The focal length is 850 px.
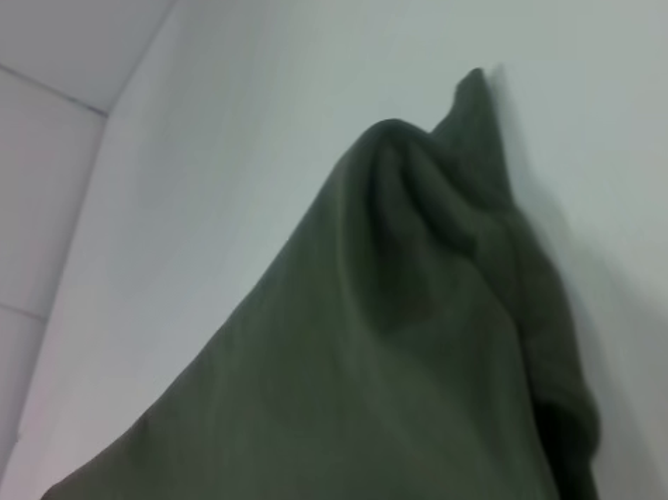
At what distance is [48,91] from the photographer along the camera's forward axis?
1.37 meters

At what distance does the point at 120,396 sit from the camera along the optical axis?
0.73m

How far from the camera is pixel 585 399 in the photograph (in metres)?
0.25

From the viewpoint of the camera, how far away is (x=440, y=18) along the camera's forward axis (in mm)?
440

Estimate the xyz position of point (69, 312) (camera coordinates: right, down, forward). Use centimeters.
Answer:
(-32.8, 7.7, 109.6)

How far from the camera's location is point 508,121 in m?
0.34

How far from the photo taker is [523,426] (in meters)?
0.25

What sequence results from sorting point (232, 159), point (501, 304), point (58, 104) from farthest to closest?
point (58, 104) → point (232, 159) → point (501, 304)

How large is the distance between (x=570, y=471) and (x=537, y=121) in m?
0.14

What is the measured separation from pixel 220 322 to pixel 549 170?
1.058ft

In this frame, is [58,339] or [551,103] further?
[58,339]

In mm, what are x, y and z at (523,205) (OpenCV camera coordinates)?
(70, -16, 312)

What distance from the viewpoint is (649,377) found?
0.23 meters

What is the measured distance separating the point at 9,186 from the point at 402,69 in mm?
953

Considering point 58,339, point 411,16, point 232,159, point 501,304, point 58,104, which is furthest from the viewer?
point 58,104

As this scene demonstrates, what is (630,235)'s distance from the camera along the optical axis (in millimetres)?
260

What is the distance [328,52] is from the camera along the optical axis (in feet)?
1.95

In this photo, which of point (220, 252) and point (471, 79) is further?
point (220, 252)

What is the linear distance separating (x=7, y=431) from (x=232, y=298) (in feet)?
2.14

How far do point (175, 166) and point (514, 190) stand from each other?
2.029 ft

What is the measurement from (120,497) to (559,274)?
0.35 meters

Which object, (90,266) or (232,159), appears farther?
(90,266)

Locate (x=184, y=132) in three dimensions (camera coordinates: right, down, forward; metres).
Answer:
(-0.158, -0.125, 0.914)
